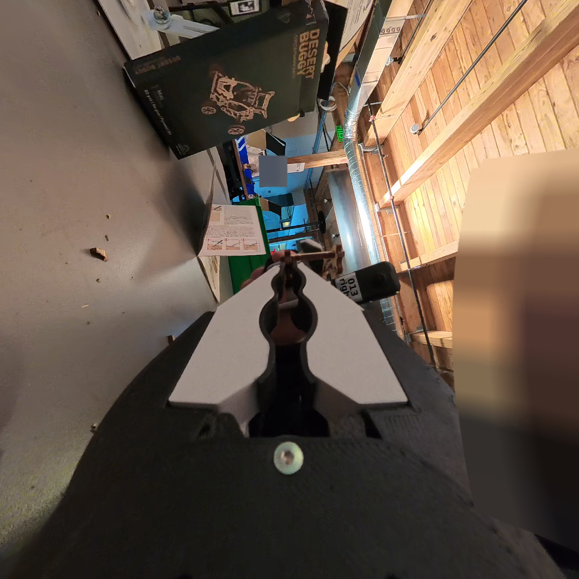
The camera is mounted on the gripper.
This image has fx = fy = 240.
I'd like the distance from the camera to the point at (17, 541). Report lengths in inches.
2.6 inches
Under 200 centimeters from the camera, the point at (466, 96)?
no
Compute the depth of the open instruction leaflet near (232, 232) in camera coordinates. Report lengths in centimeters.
36.2 centimeters
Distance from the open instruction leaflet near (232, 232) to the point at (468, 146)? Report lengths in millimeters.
3813 millimeters
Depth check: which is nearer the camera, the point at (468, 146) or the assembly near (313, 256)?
the assembly near (313, 256)
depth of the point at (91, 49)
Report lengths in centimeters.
15.7 centimeters
